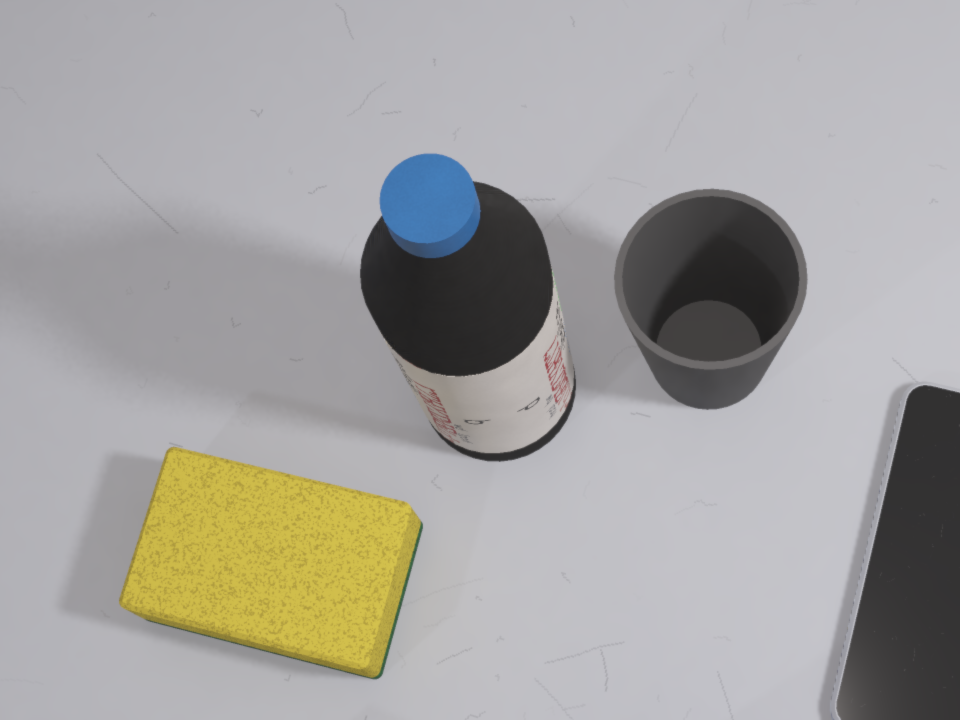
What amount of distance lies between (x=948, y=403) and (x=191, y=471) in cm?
30.6

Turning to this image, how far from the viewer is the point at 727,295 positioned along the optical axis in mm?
731

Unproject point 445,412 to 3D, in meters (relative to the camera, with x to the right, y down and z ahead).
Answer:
(-0.013, 0.020, 0.670)

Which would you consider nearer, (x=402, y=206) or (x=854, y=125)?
(x=402, y=206)

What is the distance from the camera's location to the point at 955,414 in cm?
70.9

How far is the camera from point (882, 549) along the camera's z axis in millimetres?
696

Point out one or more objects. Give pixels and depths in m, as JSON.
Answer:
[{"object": "bottle", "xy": [469, 309], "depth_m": 0.579}, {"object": "cup", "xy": [710, 293], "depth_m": 0.733}]

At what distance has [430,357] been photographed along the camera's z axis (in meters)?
0.598

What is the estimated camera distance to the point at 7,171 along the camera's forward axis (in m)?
0.800

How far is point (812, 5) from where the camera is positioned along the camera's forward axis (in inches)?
30.63

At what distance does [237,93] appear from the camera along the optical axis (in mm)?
798

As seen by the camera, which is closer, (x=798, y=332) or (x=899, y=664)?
(x=899, y=664)

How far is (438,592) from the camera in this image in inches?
28.35

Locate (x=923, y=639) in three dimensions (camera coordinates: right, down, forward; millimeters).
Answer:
(172, 108, 684)

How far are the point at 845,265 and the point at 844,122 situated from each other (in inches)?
2.58

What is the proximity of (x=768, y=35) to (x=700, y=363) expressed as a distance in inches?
8.03

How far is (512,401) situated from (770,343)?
97 millimetres

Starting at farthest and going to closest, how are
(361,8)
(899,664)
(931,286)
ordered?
(361,8) > (931,286) > (899,664)
